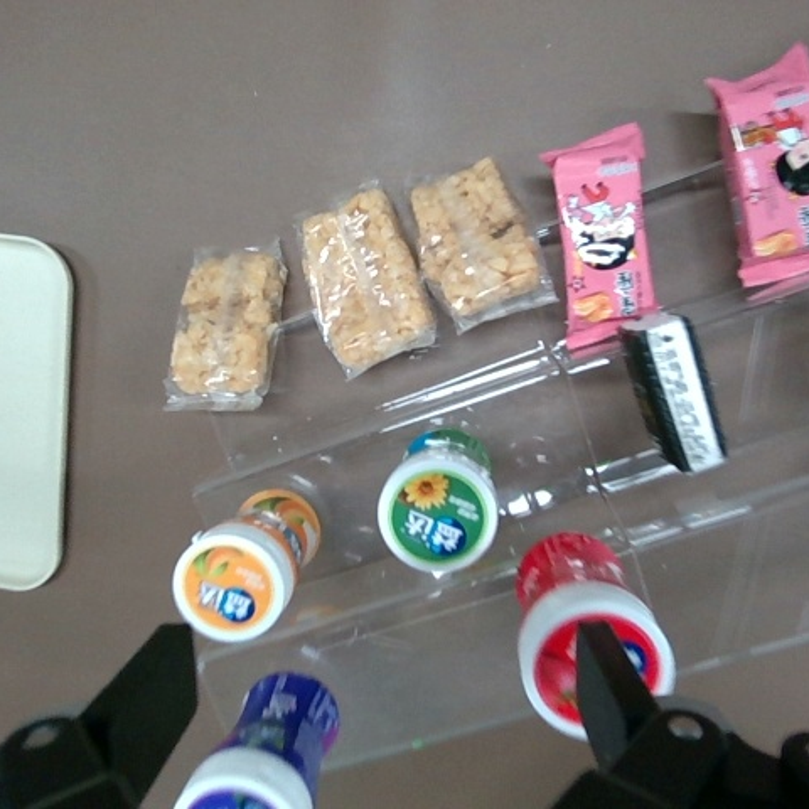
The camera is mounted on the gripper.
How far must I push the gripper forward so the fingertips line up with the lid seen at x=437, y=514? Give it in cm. Close to 13.8 cm.
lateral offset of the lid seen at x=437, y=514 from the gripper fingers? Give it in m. 0.011 m right or so.
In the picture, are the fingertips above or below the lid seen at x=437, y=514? The fingertips appear below the lid seen at x=437, y=514 in the picture.
